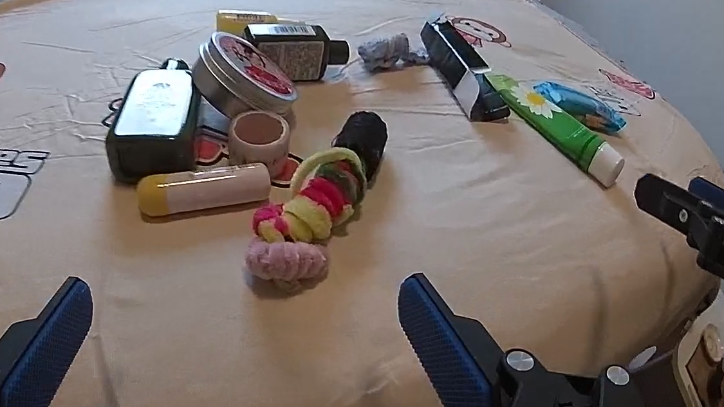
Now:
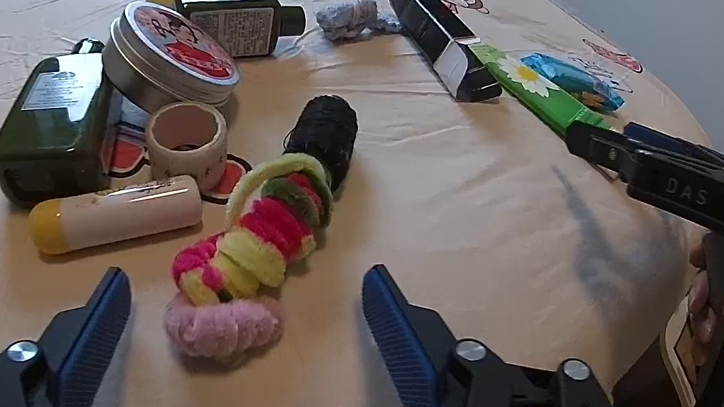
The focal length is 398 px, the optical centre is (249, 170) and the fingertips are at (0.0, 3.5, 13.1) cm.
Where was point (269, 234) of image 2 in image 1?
[321, 199]
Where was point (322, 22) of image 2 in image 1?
[362, 54]
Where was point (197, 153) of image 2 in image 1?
[268, 147]
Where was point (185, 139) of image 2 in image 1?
[258, 137]
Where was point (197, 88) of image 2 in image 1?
[267, 101]
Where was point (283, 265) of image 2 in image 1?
[330, 223]
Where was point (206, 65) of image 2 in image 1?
[274, 84]
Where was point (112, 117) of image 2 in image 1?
[199, 120]
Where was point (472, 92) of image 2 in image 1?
[484, 113]
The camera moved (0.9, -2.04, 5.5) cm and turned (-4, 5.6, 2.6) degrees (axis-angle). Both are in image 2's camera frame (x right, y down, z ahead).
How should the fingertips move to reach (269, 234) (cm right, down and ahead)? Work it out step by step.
Same point in image 1: (321, 199)
Lens distortion: small
With the camera's turn undone = (321, 199) rotated by (4, -5.6, -2.6) degrees = (282, 169)
Disparity in y = 169 - 234 = -65 px
Pixels from centre = 169 - 170 = -1 px
Depth = (focal length * move down - pixels from centre * move ahead) / disparity = (398 * (-2.04) - (-1) * 5.5) / (-65) = (-811.92 - (-5.5)) / (-65) = -806.42 / (-65) = 12.4 cm
Right of the camera = (x - centre x) * depth / focal length = (269 - 249) * 12.4 / 398 = 0.6 cm
Down from the camera = (y - centre y) * depth / focal length = (234 - 170) * 12.4 / 398 = 2.0 cm
From the fingertips = (right, down, depth) - fingertips = (0.6, 2.0, 12.4) - (0.0, 3.5, 13.1) = (0.6, -1.5, -0.7) cm
If I closed now, would that point be between the fingertips? maybe
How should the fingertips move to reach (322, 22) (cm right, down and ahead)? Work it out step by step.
Same point in image 1: (362, 54)
Lens distortion: small
With the camera's turn undone = (362, 54) rotated by (4, -5.6, -2.6) degrees = (317, 22)
Disparity in x = 317 - 322 = -5 px, too small to triangulate
Estimated depth ~ 25.3 cm
Right of the camera ~ 4.9 cm
Down from the camera ~ -10.0 cm
From the fingertips = (right, down, depth) - fingertips = (4.9, -10.0, 25.3) - (0.0, 3.5, 13.1) = (4.9, -13.5, 12.2) cm
If I closed now, would that point be between the fingertips? no
